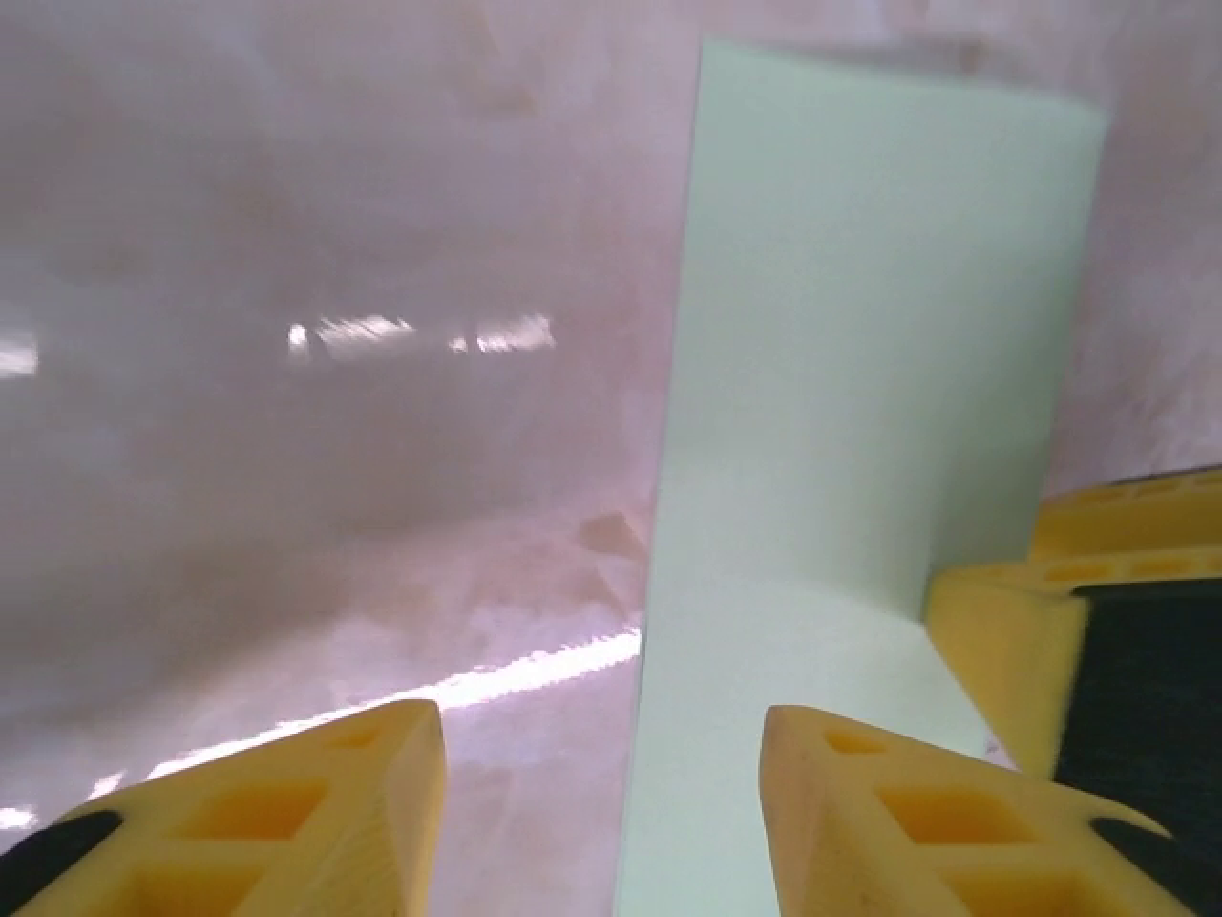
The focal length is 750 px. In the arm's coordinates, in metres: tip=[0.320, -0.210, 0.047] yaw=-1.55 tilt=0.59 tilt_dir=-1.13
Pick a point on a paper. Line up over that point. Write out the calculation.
Paper: at (860, 383)
Going straight down, the gripper lands at: (489, 630)
Offset right in the image ≈ 0.081 m
Offset up in the image ≈ 0.036 m
Image right, in the arm's axes = (cos(yaw), sin(yaw)) = (cos(-1.55), sin(-1.55)) = (0.021, -1.000)
Image up, in the arm's axes = (-sin(yaw), cos(yaw)) = (1.000, 0.021)
Move = offset right · image right + offset up · image up = 0.081 · (0.021, -1.000) + 0.036 · (1.000, 0.021) = (0.038, -0.080) m
New position = tip + move = (0.320, -0.210) + (0.038, -0.080) = (0.358, -0.290) m
Distance to move = √(0.038² + (-0.080)²) = 0.089 m
Already lined up (within 0.02 m)? 0.089 ≥ 0.02, so no
